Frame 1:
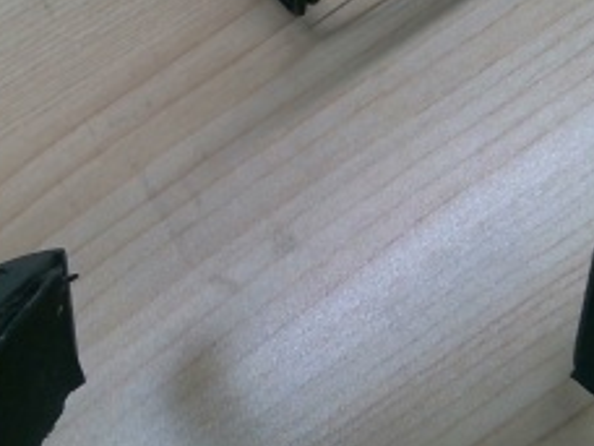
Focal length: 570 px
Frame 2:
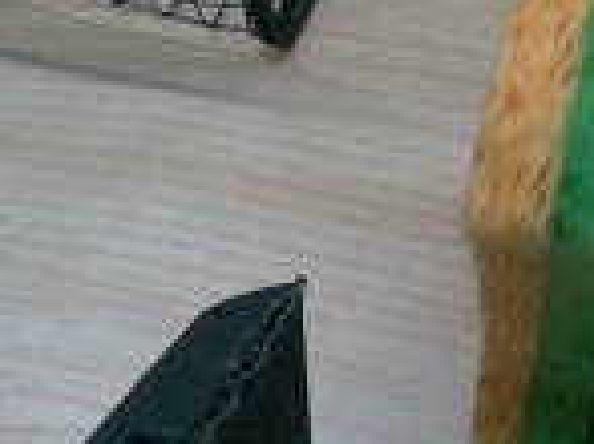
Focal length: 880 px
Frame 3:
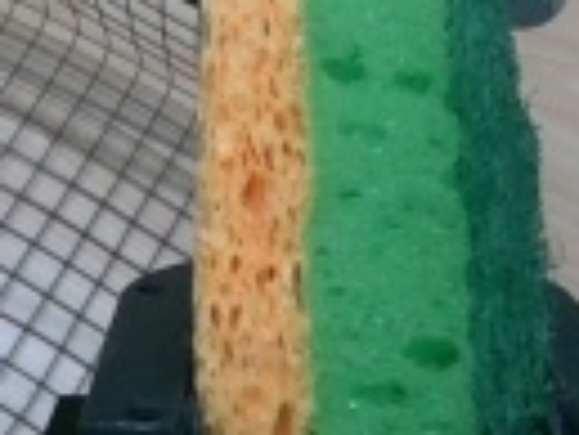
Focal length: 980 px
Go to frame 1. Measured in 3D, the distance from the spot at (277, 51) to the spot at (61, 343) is 9.5 centimeters.
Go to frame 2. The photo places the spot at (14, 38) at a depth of 25.4 centimeters.
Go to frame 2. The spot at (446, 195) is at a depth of 19.9 centimeters.
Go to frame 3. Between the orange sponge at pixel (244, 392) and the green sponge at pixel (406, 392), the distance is 1.2 centimeters.
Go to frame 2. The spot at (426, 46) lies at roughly 22.4 centimeters from the camera.
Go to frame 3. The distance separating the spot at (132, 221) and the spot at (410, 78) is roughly 26.1 centimeters.
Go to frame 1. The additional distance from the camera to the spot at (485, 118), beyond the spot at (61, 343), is 5.1 centimeters.
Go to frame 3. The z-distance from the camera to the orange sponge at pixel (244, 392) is 7.5 centimeters.
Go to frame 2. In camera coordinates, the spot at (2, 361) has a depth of 20.0 centimeters.
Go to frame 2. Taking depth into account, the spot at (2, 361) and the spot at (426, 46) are 12.1 centimeters apart.
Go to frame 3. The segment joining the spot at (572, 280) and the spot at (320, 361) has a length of 29.2 centimeters.
